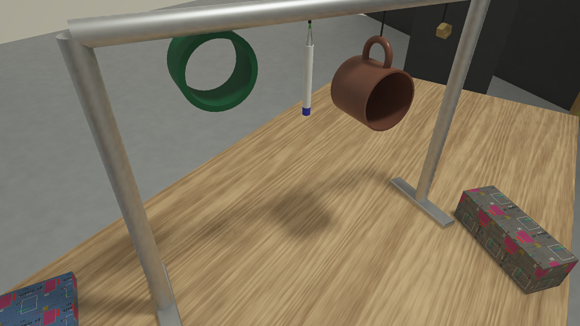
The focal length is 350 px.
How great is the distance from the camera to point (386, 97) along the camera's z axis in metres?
0.538

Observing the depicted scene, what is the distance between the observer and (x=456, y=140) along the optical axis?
0.951 metres

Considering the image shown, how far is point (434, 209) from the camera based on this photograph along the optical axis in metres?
0.713

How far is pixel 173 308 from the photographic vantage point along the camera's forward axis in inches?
20.93

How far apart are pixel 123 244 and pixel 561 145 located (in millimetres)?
1090

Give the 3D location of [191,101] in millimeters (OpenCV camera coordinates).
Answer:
(-108, -68, 384)

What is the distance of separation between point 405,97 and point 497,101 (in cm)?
82.6

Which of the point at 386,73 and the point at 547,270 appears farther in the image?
the point at 547,270

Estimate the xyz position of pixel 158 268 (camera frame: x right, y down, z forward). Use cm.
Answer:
(-18.0, 14.5, 48.0)

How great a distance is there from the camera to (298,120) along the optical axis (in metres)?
1.032

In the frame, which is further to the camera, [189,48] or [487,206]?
[487,206]

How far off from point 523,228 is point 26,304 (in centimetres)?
80.0

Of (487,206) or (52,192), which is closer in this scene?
(487,206)

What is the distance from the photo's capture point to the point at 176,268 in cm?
60.6

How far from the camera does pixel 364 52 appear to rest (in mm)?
493

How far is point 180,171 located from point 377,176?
1.337 m

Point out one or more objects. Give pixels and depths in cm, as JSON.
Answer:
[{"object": "box", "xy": [514, 240], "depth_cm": 57.7}, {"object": "pen", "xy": [307, 73], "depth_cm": 43.2}, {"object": "mug", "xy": [362, 81], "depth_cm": 46.7}]

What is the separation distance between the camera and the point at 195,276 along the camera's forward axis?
59.3 cm
